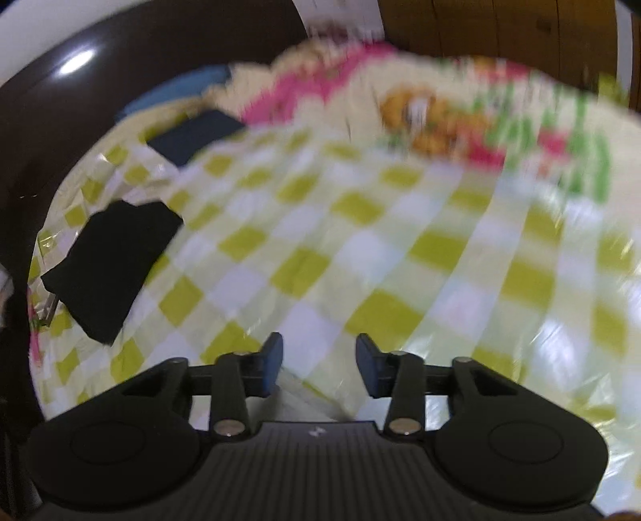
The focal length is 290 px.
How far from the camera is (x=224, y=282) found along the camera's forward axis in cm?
34.1

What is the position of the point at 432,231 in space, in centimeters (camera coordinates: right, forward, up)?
(13.4, 32.5, 4.4)

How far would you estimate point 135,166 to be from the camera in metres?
0.559

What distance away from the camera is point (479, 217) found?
12.58 inches

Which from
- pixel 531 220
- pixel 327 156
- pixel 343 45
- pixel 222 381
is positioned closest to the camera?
pixel 222 381

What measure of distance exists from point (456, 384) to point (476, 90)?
783 mm

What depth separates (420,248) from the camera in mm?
311

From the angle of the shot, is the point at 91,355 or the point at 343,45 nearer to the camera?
the point at 91,355

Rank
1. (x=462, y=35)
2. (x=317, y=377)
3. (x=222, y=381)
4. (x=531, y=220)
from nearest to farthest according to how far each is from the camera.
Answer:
(x=222, y=381), (x=317, y=377), (x=531, y=220), (x=462, y=35)

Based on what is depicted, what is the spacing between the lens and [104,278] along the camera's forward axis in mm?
360

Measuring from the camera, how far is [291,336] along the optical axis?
10.63 inches

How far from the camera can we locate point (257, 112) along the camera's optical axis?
2.364 feet

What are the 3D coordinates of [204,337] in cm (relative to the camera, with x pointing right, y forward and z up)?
(-11.8, 29.9, -7.2)

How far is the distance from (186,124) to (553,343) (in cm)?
85.0

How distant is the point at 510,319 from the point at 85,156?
928mm

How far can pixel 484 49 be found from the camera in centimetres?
126.8

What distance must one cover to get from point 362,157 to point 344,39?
43.56 inches

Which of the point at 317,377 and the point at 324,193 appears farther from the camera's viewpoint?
the point at 324,193

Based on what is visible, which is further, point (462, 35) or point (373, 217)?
point (462, 35)

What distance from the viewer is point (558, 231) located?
0.272 m

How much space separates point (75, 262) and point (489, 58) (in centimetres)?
218.0

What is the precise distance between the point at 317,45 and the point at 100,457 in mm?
1305

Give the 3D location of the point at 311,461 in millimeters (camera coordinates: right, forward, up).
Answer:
(-1, 49, -37)
